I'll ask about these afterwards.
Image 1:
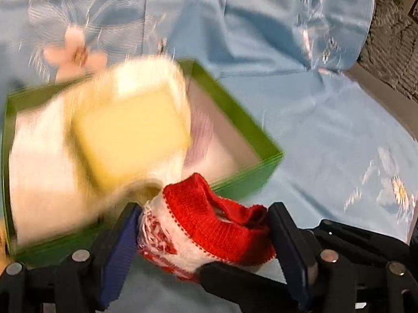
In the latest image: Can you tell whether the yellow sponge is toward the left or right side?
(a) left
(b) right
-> a
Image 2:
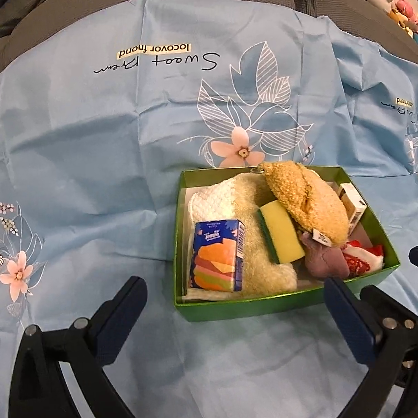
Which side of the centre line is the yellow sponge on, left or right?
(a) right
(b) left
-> a
